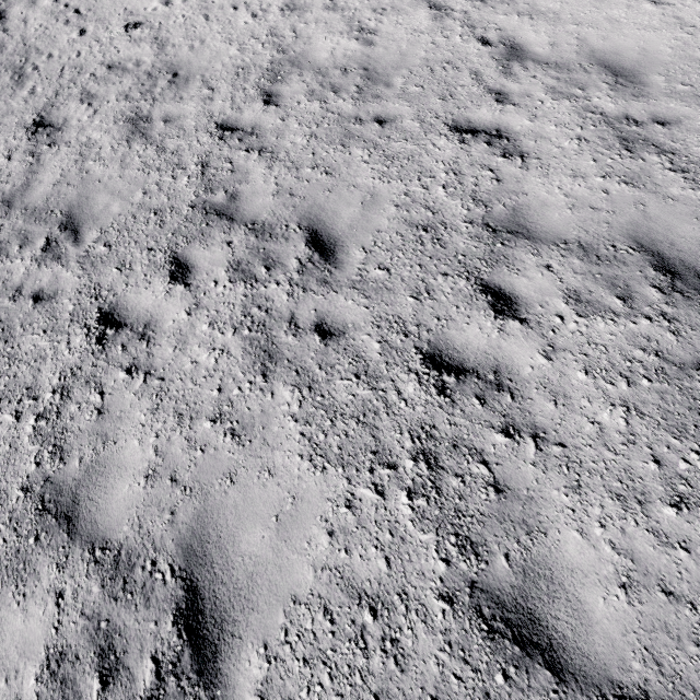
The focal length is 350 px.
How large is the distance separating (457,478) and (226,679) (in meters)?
2.34

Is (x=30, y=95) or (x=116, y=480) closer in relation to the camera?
(x=116, y=480)

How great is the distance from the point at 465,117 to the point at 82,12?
10635 millimetres

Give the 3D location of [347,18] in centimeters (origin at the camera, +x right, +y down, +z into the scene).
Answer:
(-6, -714, 753)

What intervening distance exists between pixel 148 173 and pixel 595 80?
7.60 m

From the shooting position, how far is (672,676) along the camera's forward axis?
2.34 metres

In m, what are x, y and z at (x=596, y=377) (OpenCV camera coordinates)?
(2.39, 0.27, 3.39)

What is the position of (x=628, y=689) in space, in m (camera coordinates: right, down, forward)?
(1.85, 2.26, 2.33)

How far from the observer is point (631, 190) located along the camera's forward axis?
457 cm

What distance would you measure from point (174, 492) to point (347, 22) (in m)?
9.45

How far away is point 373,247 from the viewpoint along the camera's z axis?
4578mm

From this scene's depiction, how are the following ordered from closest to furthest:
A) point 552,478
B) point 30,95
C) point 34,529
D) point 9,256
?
point 552,478, point 34,529, point 9,256, point 30,95

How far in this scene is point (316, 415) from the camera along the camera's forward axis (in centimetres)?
353

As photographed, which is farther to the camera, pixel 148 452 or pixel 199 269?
pixel 199 269

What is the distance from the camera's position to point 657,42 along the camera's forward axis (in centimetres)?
607

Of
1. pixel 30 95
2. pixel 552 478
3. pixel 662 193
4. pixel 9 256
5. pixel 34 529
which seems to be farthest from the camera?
pixel 30 95

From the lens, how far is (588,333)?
11.9ft

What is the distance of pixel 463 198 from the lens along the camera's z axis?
485 cm

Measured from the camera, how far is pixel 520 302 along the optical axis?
12.9 ft

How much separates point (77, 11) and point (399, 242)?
38.1 ft

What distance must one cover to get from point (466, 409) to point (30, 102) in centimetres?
1080

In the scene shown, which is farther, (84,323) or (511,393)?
(84,323)

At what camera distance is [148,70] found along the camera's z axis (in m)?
7.63
